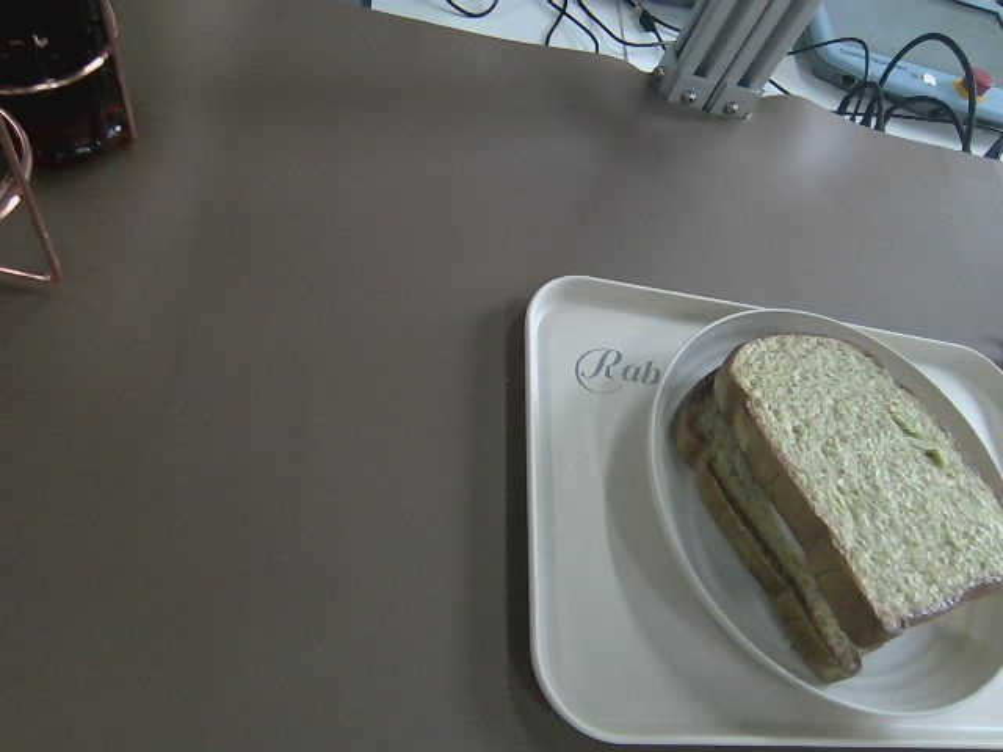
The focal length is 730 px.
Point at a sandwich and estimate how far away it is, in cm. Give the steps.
Location: (851, 505)
Endpoints: (748, 342), (926, 619)
Size in the image = sqrt((926 - 748)**2 + (619 - 342)**2) = 329 px
Actual size ~ 13.8 cm
Depth = focal length * actual size / size in the image = 730 * 13.8 / 329 = 30.6 cm
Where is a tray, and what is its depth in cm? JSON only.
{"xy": [635, 665], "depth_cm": 30.3}
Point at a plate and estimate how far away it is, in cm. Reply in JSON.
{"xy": [925, 672], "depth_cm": 33.4}
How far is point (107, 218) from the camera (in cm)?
34.0
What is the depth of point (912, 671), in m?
0.334
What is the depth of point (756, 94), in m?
0.487
